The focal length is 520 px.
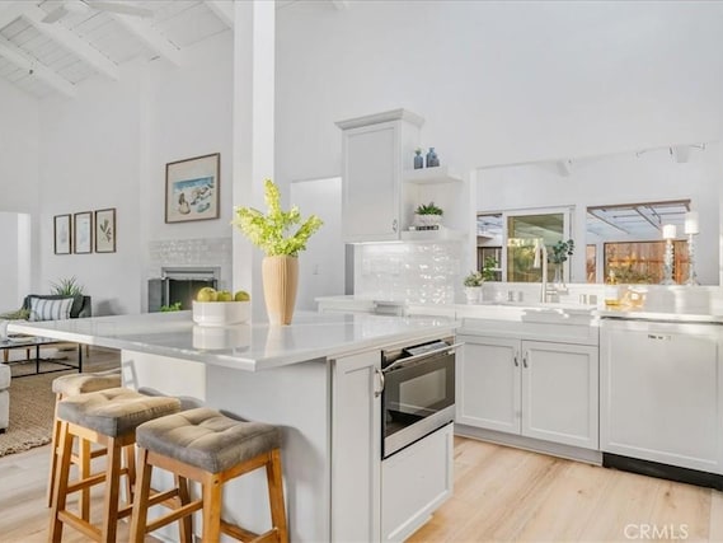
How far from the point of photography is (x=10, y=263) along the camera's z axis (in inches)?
318

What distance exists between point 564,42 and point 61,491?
4.02 meters

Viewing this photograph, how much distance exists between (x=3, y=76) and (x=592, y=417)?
8.97 m

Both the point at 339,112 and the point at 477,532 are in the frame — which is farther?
the point at 339,112

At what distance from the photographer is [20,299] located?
322 inches

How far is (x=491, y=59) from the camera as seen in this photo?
4.02 metres

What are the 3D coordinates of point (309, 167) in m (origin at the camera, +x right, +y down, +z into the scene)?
(-0.52, -1.05, 5.20)

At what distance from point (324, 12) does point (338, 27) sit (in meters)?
0.26

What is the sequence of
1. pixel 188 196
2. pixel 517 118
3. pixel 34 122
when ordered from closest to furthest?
pixel 517 118 < pixel 188 196 < pixel 34 122

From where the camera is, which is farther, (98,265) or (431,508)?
(98,265)

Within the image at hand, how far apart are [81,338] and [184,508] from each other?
68 centimetres

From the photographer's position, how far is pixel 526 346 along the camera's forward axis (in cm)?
328

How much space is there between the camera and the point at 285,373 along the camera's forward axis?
1.79 metres

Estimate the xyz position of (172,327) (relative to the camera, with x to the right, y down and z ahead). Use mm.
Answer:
(-761, 225, 2095)

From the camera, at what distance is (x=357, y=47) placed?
4870 mm

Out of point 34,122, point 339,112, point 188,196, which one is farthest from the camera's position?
point 34,122

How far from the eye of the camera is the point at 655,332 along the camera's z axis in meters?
2.86

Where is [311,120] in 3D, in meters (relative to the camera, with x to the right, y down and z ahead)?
(-0.49, -1.51, 5.18)

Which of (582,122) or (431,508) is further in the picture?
(582,122)

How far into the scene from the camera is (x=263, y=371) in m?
1.85

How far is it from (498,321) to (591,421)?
815 mm

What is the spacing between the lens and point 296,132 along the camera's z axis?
17.4 ft

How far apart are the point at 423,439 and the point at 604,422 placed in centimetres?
142
